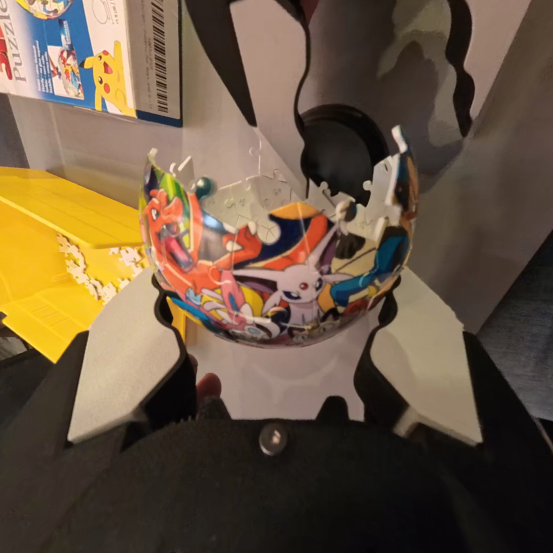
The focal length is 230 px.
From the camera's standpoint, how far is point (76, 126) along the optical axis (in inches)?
10.68

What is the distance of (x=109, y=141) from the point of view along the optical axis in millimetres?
259

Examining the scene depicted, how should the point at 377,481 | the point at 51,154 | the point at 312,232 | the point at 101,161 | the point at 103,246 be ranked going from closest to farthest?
the point at 377,481, the point at 312,232, the point at 103,246, the point at 101,161, the point at 51,154

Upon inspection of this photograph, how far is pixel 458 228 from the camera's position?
6.19 inches

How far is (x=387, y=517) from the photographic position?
3.9cm

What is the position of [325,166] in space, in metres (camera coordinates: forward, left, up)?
(0.166, -0.034, 0.078)

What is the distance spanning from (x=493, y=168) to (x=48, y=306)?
540 millimetres

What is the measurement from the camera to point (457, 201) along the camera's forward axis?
0.152 metres

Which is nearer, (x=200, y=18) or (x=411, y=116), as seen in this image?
(x=200, y=18)

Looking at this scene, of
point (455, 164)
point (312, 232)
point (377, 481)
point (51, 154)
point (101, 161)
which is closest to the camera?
point (377, 481)

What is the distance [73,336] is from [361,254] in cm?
41.2

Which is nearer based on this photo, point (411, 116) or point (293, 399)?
point (411, 116)

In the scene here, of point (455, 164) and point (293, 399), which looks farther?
point (293, 399)

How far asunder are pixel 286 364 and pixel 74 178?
0.365 meters

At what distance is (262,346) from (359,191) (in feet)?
0.421

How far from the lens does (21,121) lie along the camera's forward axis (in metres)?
0.312

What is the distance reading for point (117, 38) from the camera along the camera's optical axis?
0.157 meters

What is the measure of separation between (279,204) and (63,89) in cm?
21.3

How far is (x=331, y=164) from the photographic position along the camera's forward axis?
0.164 meters

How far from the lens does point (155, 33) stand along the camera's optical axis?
168mm

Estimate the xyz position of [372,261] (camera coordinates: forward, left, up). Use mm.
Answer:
(72, -29, 5)

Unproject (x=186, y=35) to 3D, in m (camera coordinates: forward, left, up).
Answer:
(0.184, 0.070, 0.189)

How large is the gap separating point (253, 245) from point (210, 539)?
5.8cm
